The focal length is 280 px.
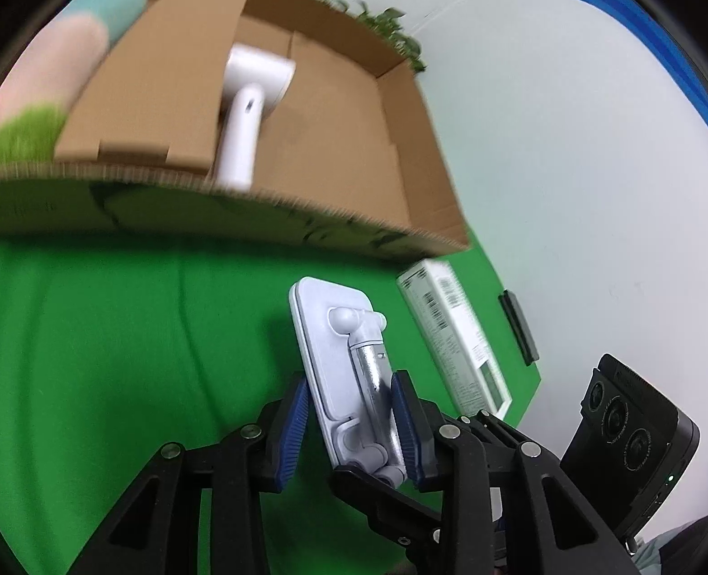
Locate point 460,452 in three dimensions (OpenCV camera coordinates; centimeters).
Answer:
(3.0, 4.5, 6.3)

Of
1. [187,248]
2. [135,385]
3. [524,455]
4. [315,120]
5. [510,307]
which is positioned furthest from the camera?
[510,307]

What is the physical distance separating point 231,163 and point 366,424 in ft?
0.586

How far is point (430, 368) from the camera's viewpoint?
0.862ft

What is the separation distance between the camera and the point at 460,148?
2.442 feet

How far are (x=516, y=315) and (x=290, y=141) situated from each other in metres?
0.570

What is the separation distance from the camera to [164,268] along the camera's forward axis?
137 mm

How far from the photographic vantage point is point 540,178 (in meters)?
0.583

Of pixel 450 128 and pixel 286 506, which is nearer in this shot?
pixel 286 506

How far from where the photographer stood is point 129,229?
128mm

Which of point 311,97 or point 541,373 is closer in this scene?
point 311,97

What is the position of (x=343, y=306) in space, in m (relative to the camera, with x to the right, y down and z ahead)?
(-0.005, 0.009, 0.134)

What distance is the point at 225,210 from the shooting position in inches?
5.65

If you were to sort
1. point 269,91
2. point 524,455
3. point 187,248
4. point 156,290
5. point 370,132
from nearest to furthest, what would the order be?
point 524,455
point 156,290
point 187,248
point 269,91
point 370,132

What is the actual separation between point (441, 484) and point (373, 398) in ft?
0.194

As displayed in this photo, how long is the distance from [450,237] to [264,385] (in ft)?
0.844

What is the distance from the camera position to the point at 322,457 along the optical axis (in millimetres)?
148

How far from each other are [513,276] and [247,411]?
71.4 cm

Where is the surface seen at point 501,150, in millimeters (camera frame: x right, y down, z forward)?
(425, -404, 654)

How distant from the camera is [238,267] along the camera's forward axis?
0.172 m

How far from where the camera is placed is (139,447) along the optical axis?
86 millimetres

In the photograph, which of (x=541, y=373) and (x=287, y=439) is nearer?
(x=287, y=439)

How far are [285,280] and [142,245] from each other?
10.3 cm
